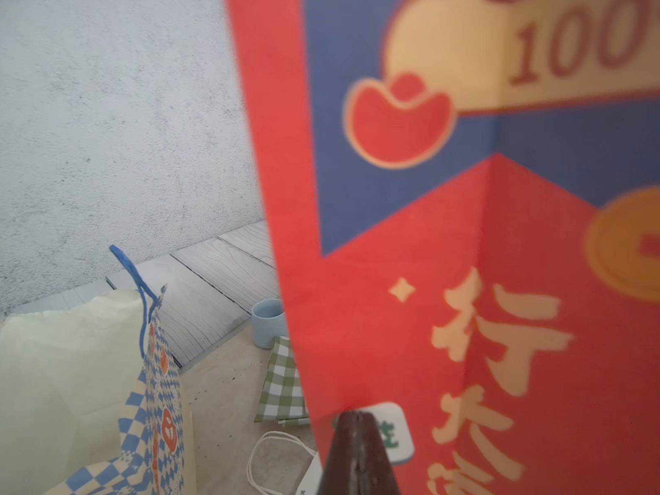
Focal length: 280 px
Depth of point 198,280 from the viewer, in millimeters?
about 680 millimeters
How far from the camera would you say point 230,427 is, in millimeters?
about 503 millimeters
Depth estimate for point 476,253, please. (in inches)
about 2.7 inches
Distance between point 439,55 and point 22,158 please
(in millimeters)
about 575 millimeters
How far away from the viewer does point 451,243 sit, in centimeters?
about 6.8 centimeters
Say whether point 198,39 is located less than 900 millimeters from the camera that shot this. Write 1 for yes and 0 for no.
1
